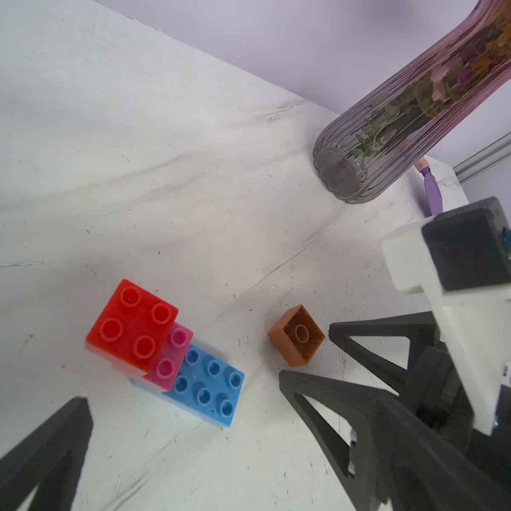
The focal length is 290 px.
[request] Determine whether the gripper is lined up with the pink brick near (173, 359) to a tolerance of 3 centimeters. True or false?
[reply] false
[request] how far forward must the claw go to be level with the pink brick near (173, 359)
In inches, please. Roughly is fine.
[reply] 2
